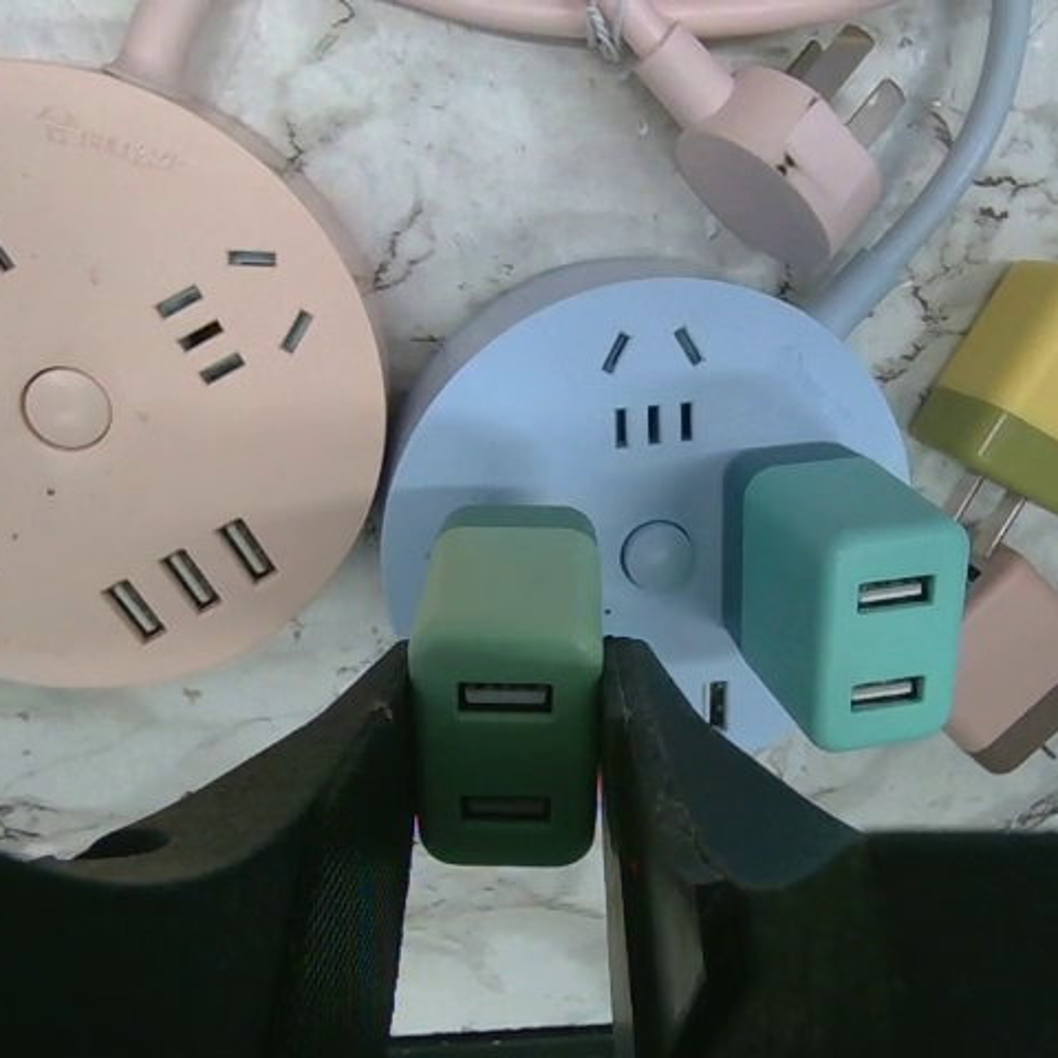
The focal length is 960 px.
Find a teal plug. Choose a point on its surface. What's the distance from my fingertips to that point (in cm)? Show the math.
Where the fingertips would meet: at (513, 660), depth: about 14.9 cm
Teal plug: at (845, 552), depth: about 14.4 cm
Forward = object depth - fingertip depth = 14.4 - 14.9 = -0.5 cm
Right of the fingertips: about 5.0 cm
Down from the fingertips: about -1.7 cm
Straight-line distance = sqrt(forward^2 + right^2 + down^2) = sqrt((-0.5)^2 + 5.0^2 + (-1.7)^2) = 5.3 cm
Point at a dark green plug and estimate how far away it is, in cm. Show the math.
Position in the image: (508, 618)
Edge pixels: (413, 686), (596, 686)
Apparent size = 596 - 413 = 183 px
Real size: about 2.4 cm
Depth = focal length * real size / apparent size = 960 * 2.4 / 183 = 12.6 cm
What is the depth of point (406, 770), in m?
0.118
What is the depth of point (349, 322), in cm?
16.3
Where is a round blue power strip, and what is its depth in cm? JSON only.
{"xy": [638, 369], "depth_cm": 17.5}
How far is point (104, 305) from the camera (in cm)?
15.6
